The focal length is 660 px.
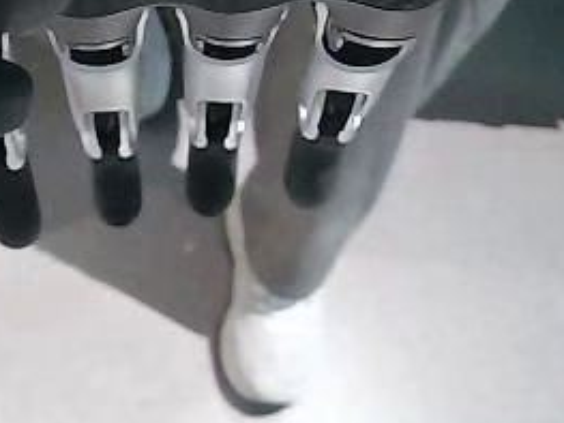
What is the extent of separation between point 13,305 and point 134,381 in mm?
152

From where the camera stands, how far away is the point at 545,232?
0.87 metres

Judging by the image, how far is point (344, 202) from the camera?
1.798ft

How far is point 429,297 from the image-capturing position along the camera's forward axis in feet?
2.55

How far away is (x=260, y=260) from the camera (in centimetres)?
62.1

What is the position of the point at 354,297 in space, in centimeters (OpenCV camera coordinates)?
(7.9, 9.8, 75.5)

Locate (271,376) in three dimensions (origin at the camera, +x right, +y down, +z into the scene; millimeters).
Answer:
(-10, 159, 628)

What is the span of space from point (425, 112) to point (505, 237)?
195mm

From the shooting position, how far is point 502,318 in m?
0.78

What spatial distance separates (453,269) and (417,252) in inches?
1.76

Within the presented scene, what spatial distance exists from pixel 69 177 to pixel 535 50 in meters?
0.68

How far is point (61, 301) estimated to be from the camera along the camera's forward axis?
2.197 feet

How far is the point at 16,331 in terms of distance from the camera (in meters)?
0.64

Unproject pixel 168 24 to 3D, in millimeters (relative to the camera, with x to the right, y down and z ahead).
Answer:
(-138, -218, 814)

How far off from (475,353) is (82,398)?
1.392 ft

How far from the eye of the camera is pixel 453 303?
2.555ft

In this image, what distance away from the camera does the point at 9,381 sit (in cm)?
61.2

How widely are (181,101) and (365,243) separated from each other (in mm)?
289
